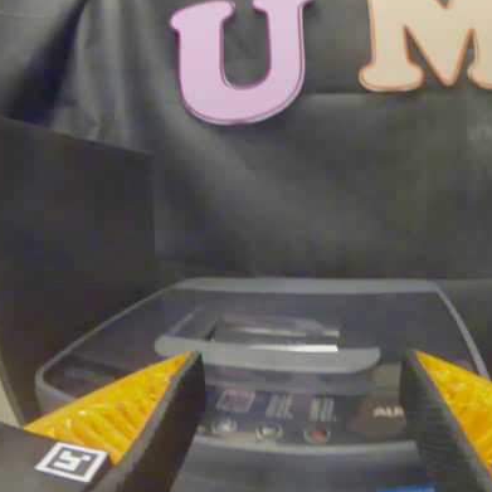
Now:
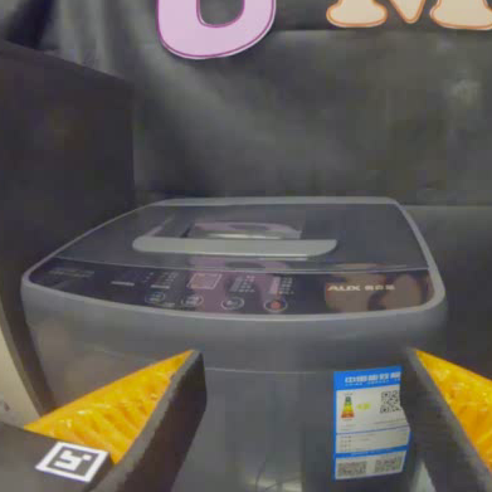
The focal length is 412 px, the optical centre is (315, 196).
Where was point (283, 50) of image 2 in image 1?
[313, 116]
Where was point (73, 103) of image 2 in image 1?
[85, 182]
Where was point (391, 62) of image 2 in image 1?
[428, 127]
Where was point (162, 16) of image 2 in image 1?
[184, 76]
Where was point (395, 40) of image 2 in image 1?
[432, 104]
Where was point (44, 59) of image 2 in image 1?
[48, 136]
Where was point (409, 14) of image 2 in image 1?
[446, 74]
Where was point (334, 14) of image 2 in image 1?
[367, 76]
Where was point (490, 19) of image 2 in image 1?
out of view
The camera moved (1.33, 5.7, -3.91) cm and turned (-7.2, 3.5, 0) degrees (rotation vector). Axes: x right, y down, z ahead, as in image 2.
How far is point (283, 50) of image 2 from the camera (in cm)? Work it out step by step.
Match in image 1: (313, 116)
Lens distortion: too large to triangulate
Depth by eye ≈ 70.0 cm
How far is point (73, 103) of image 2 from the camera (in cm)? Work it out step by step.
Match in image 1: (85, 182)
Lens distortion: too large to triangulate
Depth by eye ≈ 40.3 cm
